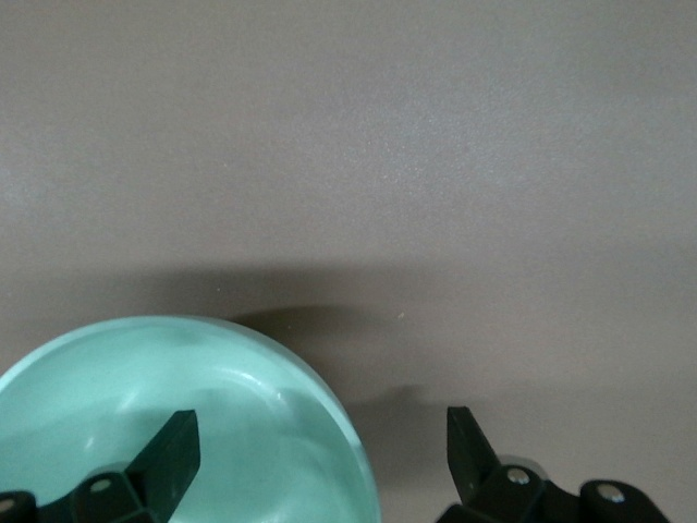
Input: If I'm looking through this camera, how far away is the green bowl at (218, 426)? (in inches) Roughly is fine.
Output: 7in.
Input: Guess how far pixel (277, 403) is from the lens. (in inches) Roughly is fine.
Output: 6in.
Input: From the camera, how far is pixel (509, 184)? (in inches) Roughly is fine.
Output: 7in.
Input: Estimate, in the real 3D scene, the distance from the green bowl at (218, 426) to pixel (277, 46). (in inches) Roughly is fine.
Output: 6in.
